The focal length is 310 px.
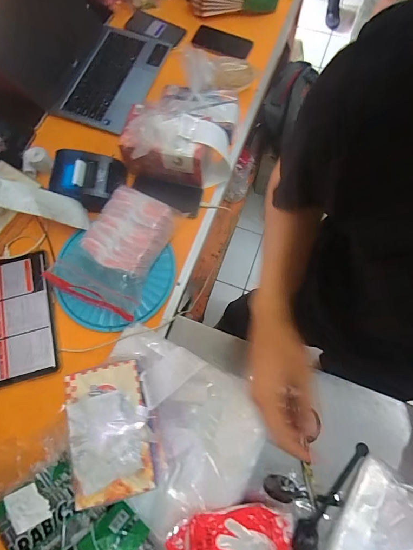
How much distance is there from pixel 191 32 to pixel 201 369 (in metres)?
0.91

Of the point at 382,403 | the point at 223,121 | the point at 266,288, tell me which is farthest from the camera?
the point at 223,121

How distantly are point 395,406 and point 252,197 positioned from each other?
118.7 cm

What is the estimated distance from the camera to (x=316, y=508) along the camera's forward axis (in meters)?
0.55

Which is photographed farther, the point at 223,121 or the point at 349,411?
the point at 223,121

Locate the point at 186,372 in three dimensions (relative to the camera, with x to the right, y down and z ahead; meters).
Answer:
(-0.034, 0.164, 0.556)

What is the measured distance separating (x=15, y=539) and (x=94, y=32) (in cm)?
108.9

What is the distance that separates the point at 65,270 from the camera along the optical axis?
1.975 feet

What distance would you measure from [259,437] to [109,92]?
0.84m

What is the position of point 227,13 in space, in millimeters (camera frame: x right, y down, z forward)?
(59, -731, 823)

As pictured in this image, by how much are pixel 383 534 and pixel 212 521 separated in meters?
0.27

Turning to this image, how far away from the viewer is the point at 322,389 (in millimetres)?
615

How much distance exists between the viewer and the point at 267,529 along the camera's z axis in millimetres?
521

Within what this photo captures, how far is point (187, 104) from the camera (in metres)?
0.70

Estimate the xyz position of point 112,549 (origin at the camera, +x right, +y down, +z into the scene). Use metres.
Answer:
(-0.134, 0.389, 0.480)

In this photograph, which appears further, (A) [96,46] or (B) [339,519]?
(A) [96,46]

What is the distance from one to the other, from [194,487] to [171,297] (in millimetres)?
329

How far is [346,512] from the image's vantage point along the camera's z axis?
54.2cm

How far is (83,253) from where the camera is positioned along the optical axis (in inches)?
23.31

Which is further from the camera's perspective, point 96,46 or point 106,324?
point 96,46

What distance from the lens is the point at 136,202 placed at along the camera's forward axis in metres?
0.62

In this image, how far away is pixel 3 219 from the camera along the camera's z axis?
0.64 m

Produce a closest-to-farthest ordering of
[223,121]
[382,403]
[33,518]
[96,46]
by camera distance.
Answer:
1. [33,518]
2. [382,403]
3. [223,121]
4. [96,46]
